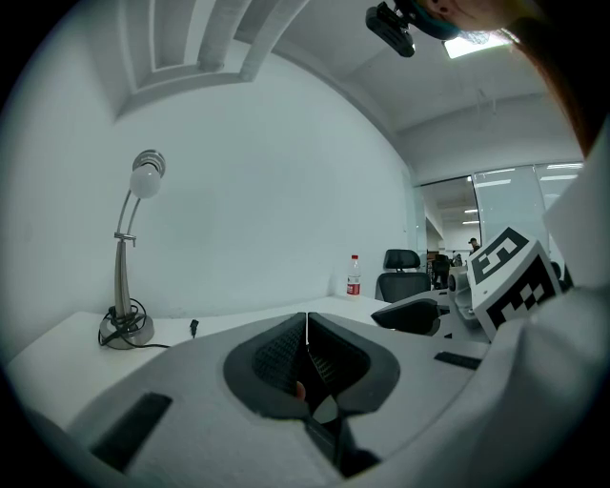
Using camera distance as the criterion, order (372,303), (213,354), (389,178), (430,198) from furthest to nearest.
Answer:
(430,198), (389,178), (372,303), (213,354)

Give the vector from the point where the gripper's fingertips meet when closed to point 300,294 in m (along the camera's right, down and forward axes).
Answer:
(-0.031, 0.179, 0.526)

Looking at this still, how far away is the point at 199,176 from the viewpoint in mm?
411

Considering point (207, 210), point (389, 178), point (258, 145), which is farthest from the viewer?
point (389, 178)

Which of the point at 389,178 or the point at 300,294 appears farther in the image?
the point at 389,178

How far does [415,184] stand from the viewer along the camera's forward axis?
6.123 ft

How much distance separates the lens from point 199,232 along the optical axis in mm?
416

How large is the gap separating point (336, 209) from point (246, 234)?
51.3 centimetres

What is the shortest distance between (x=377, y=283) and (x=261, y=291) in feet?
2.951

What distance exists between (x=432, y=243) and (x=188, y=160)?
21.726 ft

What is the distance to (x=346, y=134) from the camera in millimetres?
907

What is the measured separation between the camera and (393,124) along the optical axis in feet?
6.544

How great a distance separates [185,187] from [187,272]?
0.285 metres

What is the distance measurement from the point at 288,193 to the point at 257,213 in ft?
0.568

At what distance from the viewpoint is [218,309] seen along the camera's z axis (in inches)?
17.20

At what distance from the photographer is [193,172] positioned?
39.9 centimetres

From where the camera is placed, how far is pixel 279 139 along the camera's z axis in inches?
23.34

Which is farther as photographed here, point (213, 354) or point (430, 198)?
point (430, 198)

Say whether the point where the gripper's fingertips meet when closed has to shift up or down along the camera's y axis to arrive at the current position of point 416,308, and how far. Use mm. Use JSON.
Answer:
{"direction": "down", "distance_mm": 27}

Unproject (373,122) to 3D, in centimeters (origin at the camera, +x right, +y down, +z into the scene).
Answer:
(96.4, -173.1, 158.5)

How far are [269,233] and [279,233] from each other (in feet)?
0.151

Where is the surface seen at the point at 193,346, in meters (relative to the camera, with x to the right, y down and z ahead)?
(-0.052, 0.049, 0.049)

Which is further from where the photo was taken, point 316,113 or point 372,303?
point 316,113

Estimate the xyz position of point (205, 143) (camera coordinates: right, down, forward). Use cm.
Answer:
(-37.7, -37.7, 41.2)

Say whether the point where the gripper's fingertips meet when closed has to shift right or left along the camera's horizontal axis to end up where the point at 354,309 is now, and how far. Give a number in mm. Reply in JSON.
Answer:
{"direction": "right", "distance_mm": 197}

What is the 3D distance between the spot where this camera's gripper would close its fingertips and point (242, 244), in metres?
0.458

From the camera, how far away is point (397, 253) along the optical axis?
116.7 centimetres
